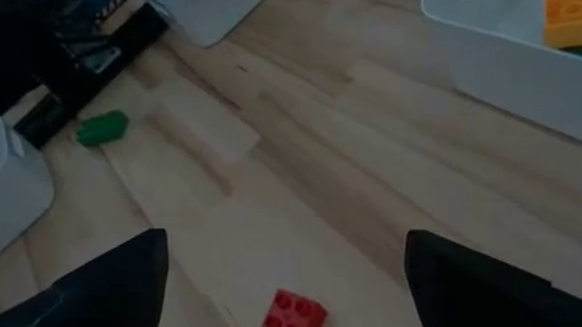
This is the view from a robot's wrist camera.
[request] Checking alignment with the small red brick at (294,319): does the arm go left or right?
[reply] Right
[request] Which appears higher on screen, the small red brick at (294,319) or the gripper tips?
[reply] The gripper tips
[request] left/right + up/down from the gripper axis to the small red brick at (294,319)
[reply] Right by 0.8 in, down by 5.6 in
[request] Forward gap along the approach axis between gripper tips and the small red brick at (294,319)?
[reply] 5.8 in
